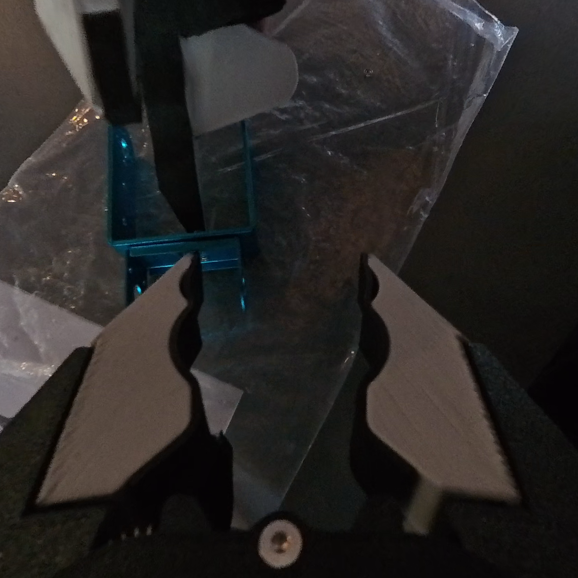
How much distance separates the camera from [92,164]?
0.182 metres

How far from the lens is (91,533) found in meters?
0.055

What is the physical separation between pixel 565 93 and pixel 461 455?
212mm

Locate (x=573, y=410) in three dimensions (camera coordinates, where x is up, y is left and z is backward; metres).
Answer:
(-0.047, -0.108, -0.147)

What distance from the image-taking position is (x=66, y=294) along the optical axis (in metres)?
0.164

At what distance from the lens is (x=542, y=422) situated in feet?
0.240

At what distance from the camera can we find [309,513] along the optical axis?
0.141 meters

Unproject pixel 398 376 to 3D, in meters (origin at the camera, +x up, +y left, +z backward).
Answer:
(-0.019, -0.023, -0.083)

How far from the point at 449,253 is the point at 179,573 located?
0.158m

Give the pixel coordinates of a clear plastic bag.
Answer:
(374,152)

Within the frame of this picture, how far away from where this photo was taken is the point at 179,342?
9.4 cm

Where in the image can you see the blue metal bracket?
(180, 227)

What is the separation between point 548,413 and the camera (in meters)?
0.148

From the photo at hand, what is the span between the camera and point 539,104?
0.195m
